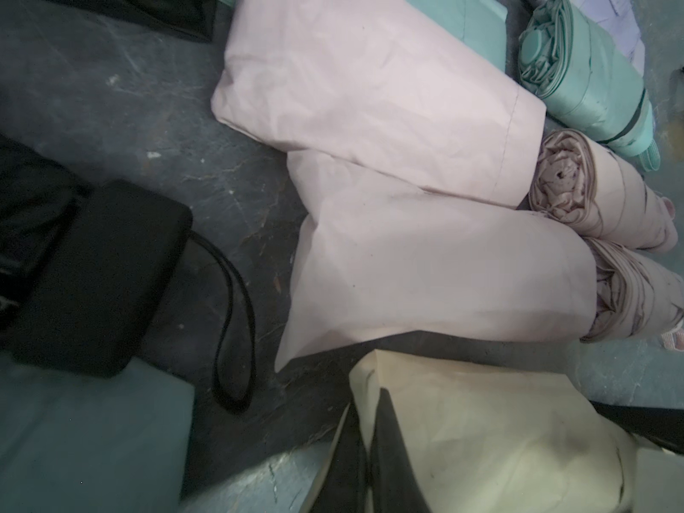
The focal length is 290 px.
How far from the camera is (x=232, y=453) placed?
0.385 feet

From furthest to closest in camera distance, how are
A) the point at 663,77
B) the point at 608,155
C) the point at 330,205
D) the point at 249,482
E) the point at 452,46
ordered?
the point at 663,77
the point at 608,155
the point at 452,46
the point at 249,482
the point at 330,205

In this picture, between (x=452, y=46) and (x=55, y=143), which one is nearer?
(x=55, y=143)

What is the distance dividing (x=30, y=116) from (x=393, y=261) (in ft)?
0.426

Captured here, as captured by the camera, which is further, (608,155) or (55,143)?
(608,155)

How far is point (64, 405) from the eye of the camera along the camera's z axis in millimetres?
91

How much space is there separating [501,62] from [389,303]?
0.590 ft

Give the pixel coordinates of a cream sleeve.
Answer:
(484, 421)

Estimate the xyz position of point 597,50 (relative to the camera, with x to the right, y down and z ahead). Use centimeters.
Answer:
(18.0, -13.6, 18.3)

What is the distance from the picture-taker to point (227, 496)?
116 millimetres

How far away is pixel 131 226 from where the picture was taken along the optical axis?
0.293 ft

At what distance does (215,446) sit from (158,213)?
83mm

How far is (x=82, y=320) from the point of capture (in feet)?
0.270

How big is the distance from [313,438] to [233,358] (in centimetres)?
4.9

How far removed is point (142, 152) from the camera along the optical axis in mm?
114

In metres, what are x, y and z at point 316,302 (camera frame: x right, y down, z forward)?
(-0.008, 0.014, 0.096)

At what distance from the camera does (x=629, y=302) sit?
0.503ft

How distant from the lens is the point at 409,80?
138mm
